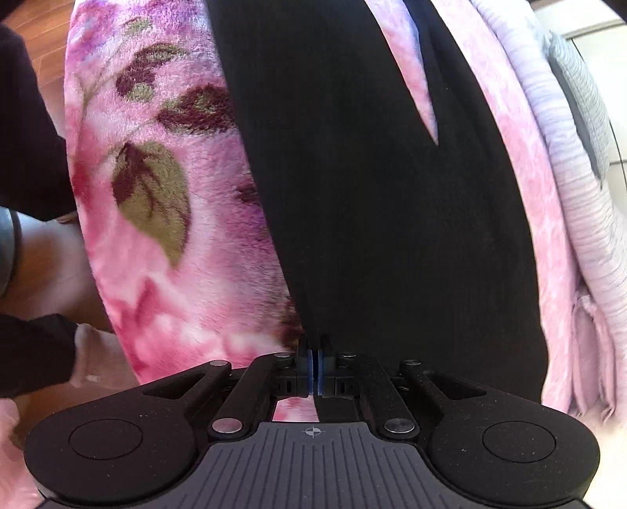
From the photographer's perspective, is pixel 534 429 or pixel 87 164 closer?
pixel 534 429

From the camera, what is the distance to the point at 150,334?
16.2 centimetres

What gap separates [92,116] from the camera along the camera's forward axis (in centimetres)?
13.4

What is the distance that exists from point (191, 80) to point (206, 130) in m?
0.038

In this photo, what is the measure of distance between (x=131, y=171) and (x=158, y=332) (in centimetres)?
10.1

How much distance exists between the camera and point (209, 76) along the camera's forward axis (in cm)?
14.0

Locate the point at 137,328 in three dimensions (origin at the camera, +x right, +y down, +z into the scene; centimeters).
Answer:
(-10.7, 3.5, 16.2)

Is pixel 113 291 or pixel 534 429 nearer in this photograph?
pixel 534 429

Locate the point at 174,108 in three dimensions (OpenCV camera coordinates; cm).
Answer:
(-7.9, -9.9, 14.2)

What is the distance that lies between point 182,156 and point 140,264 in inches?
2.74

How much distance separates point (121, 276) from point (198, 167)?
8.2cm

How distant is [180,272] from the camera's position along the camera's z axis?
161mm

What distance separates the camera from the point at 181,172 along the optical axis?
0.495ft

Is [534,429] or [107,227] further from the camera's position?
[107,227]

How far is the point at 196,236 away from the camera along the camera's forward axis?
0.522 ft

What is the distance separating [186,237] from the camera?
159 mm

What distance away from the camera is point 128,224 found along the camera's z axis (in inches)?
5.98

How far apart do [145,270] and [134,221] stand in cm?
3.0

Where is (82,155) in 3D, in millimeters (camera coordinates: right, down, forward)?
(-147, -78, 138)

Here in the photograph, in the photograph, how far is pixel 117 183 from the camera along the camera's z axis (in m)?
0.146

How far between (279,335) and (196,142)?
0.123 metres
